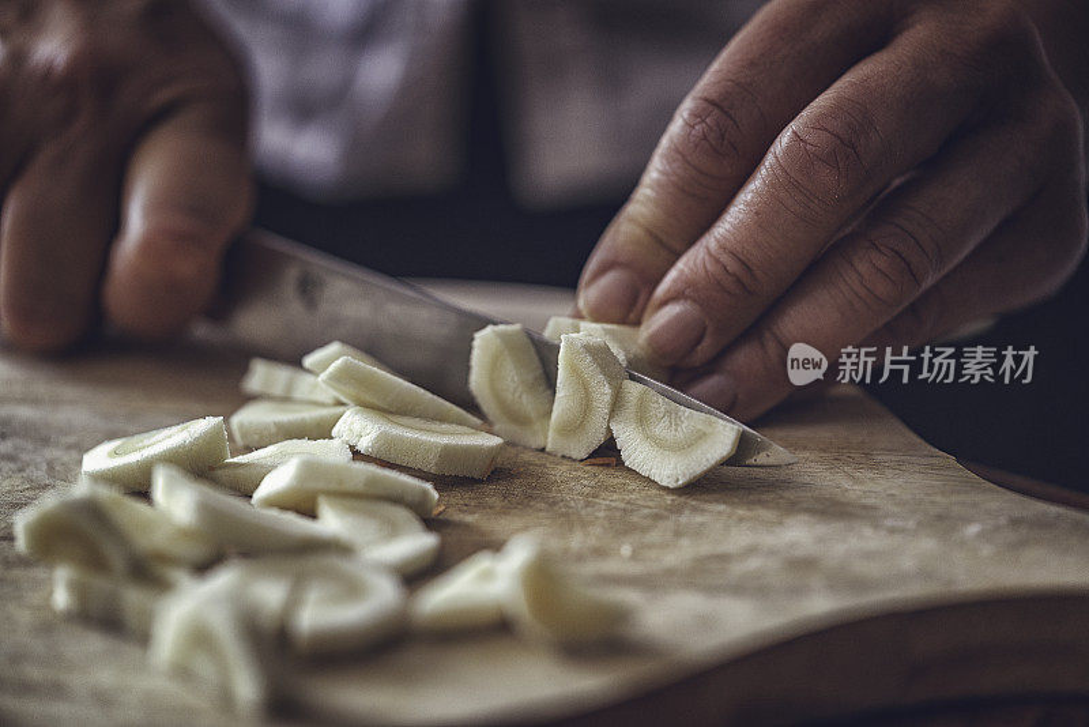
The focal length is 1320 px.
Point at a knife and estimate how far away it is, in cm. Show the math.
Location: (387, 324)
Opposite edges: (228, 275), (795, 459)
Span in the image = sqrt((795 - 228)**2 + (459 - 275)**2) = 596 px
True span ~ 15.5 cm
Depth = focal length * true span / span in the image = 1320 * 15.5 / 596 = 34.3 cm
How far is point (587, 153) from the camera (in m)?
0.454
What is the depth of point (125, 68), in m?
0.387
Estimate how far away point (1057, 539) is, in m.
0.249
